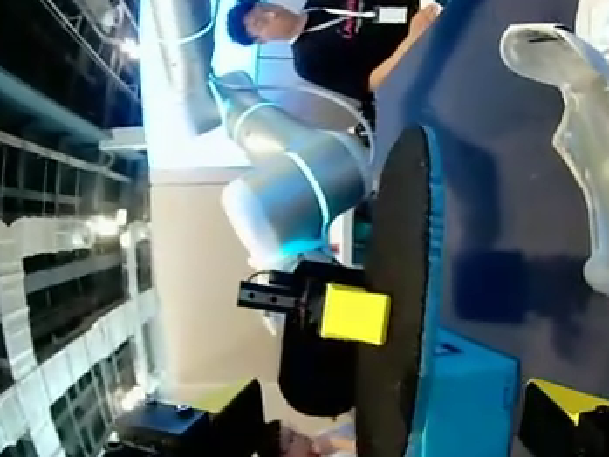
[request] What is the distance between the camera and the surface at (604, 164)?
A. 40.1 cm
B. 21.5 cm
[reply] B.
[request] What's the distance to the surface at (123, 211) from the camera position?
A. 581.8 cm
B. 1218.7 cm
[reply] A.
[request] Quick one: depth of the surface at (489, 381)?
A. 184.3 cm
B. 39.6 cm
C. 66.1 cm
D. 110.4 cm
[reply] B.
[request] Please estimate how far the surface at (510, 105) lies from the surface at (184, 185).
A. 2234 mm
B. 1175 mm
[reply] A.
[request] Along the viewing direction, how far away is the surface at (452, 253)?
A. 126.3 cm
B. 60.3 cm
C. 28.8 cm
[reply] B.
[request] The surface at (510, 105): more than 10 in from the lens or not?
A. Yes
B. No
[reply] A.
